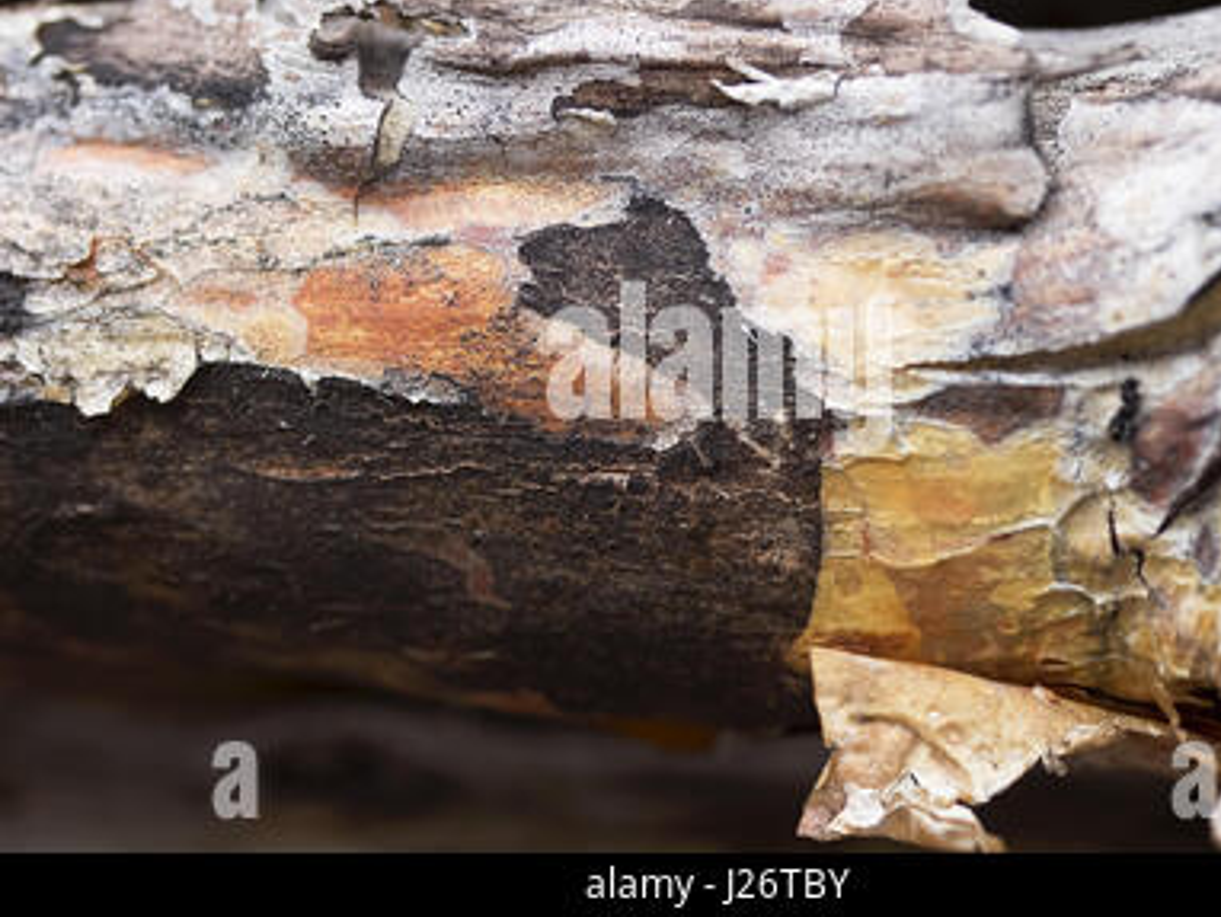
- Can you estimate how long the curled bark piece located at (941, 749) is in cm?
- 5.0 cm
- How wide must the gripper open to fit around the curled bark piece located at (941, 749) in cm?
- 2.6 cm
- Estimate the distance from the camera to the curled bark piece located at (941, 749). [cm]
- 35.1 cm
